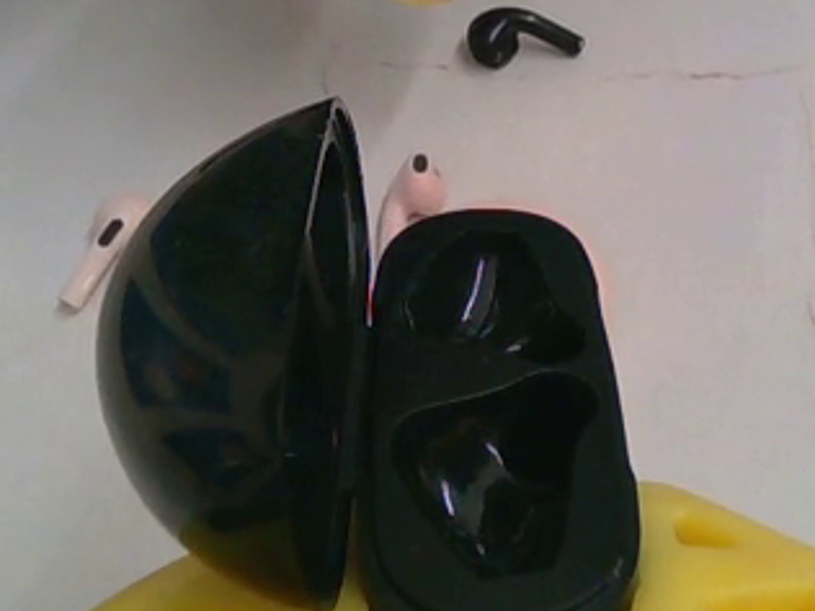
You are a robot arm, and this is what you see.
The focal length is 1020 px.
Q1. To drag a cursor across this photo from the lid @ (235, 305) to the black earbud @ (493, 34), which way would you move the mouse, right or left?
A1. Right.

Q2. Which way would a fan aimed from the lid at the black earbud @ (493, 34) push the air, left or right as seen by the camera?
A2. Right.

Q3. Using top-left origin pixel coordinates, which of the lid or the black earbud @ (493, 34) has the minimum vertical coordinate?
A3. The black earbud.

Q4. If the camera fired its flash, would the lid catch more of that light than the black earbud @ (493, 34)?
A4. Yes.

